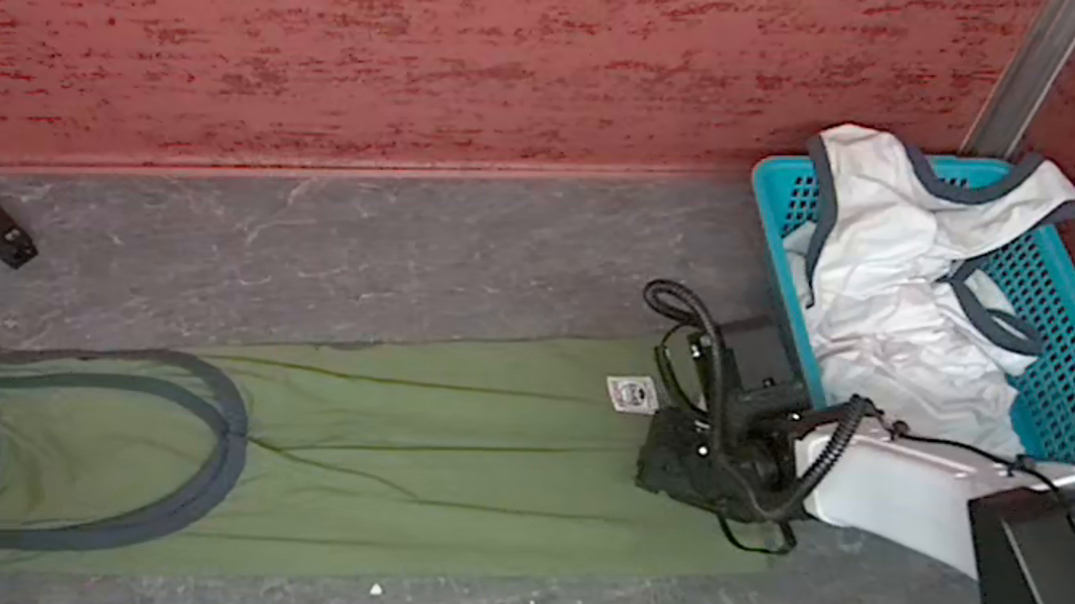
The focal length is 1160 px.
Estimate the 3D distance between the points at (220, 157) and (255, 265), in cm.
16.1
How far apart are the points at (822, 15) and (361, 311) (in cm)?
52.9
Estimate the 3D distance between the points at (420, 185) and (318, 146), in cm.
11.9
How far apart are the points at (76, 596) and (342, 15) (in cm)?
58.0
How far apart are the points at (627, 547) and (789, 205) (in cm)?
39.8
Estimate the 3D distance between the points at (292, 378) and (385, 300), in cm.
14.3
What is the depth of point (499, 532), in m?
0.970
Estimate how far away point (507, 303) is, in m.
1.137
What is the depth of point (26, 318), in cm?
111.9
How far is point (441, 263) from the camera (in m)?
1.175
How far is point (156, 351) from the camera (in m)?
1.085
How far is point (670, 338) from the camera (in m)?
0.835
